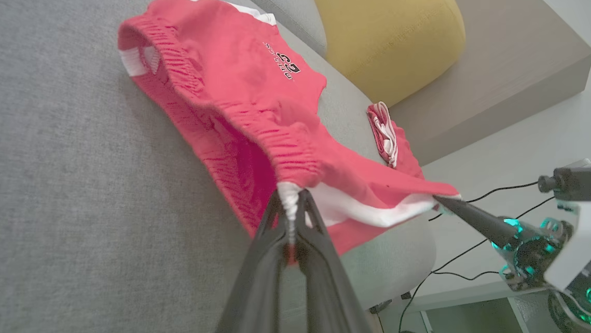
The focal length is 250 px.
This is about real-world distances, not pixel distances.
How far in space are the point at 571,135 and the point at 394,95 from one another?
0.588 metres

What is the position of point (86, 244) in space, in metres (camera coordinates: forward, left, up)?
(0.131, 0.114, -0.043)

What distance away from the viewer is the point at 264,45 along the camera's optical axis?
0.333 metres

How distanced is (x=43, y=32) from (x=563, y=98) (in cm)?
126.3

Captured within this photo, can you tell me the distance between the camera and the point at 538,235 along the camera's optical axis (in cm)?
23.5

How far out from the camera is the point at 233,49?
263 millimetres

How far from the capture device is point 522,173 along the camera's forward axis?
88.4cm

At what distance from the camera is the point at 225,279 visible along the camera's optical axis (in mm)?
185

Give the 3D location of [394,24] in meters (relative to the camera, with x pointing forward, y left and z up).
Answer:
(0.733, -0.284, 0.406)

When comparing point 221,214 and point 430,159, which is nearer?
point 221,214

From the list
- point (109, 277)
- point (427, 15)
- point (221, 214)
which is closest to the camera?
point (109, 277)

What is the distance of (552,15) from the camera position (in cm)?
73.3

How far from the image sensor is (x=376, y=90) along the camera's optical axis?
0.890 meters

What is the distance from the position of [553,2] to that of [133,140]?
4.846ft

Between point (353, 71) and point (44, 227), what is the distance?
83.6 cm

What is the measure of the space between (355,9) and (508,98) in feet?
1.834

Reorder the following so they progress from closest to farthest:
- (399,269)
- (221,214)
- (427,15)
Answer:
(221,214) → (399,269) → (427,15)

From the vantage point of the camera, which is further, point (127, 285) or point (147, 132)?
point (147, 132)

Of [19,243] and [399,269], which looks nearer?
[19,243]

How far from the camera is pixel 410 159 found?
0.584 m

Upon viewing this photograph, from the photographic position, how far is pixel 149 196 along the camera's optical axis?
16.2 cm

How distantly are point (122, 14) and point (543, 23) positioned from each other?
1090 millimetres

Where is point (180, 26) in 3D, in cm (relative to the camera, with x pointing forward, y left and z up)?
(18.4, 8.4, 10.3)
